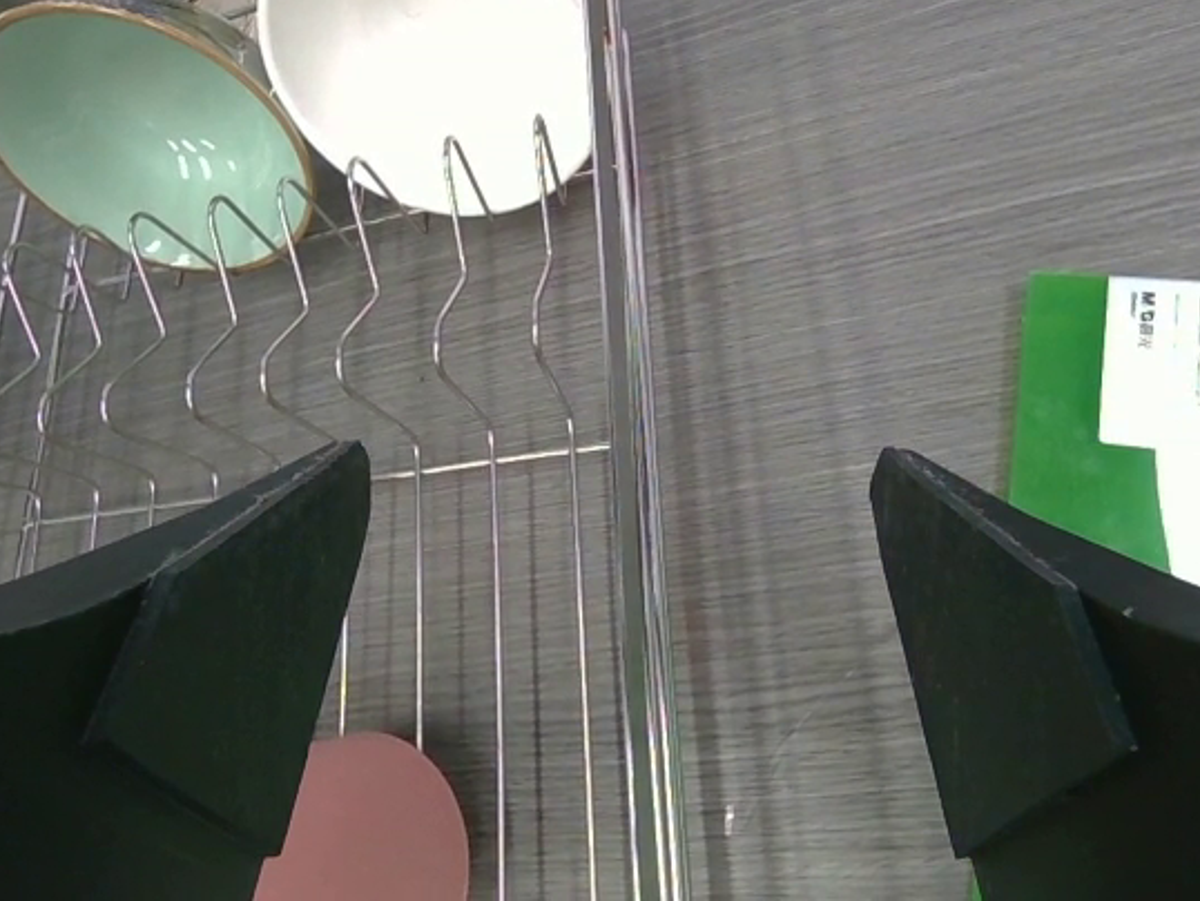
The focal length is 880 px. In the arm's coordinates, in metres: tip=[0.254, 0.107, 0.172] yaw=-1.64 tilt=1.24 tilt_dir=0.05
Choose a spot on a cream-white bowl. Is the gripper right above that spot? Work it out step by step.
Cream-white bowl: at (418, 10)
Spot straight below the gripper: (785, 573)
Error right in the image ≈ -0.092 m
Error up in the image ≈ 0.173 m
Image right, in the arm's axes = (cos(yaw), sin(yaw)) = (cos(-1.64), sin(-1.64)) = (-0.069, -0.998)
Image up, in the arm's axes = (-sin(yaw), cos(yaw)) = (0.998, -0.069)
Move = error right * image right + error up * image up = -0.092 * (-0.069, -0.998) + 0.173 * (0.998, -0.069) = (0.179, 0.080) m
Target = tip + move = (0.254, 0.107) + (0.179, 0.080) = (0.433, 0.187) m
Length of the move = sqrt(0.179^2 + 0.080^2) = 0.196 m
Lined up (within 0.02 m)? 0.196 >= 0.02, so no
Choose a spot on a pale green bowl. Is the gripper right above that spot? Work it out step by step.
Pale green bowl: at (121, 103)
Spot straight below the gripper: (785, 573)
Error right in the image ≈ -0.220 m
Error up in the image ≈ 0.167 m
Image right, in the arm's axes = (cos(yaw), sin(yaw)) = (cos(-1.64), sin(-1.64)) = (-0.069, -0.998)
Image up, in the arm's axes = (-sin(yaw), cos(yaw)) = (0.998, -0.069)
Move = error right * image right + error up * image up = -0.220 * (-0.069, -0.998) + 0.167 * (0.998, -0.069) = (0.182, 0.208) m
Target = tip + move = (0.254, 0.107) + (0.182, 0.208) = (0.436, 0.315) m
Length of the move = sqrt(0.182^2 + 0.208^2) = 0.276 m
Lined up (within 0.02 m)? 0.276 >= 0.02, so no
